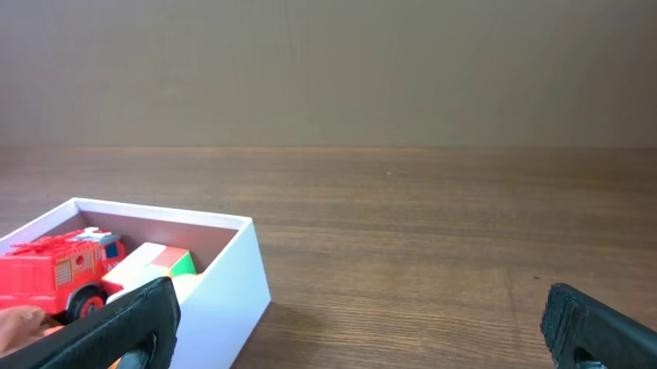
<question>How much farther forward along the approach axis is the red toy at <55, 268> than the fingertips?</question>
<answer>Approx. 141 millimeters.</answer>
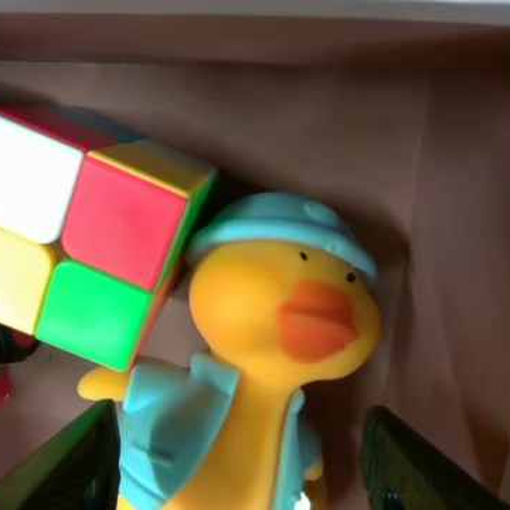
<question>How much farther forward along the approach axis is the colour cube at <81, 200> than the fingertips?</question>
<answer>Approx. 24 millimeters.</answer>
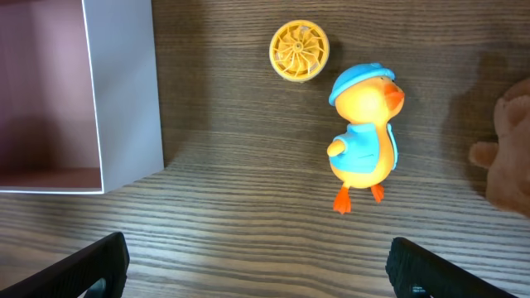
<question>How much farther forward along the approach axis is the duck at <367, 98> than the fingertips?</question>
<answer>Approx. 131 millimeters.</answer>
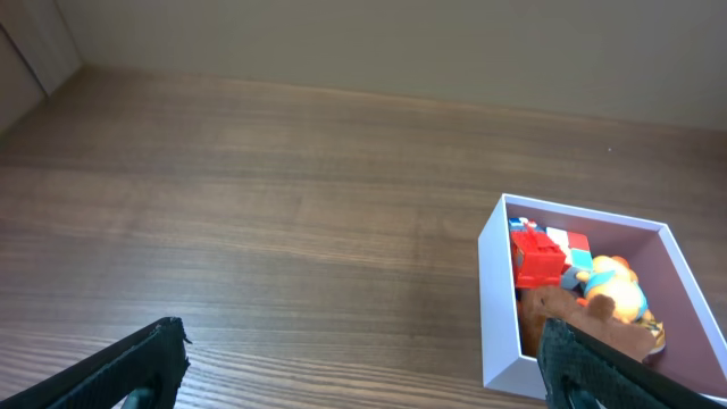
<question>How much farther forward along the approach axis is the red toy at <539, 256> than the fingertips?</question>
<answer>Approx. 243 millimeters.</answer>
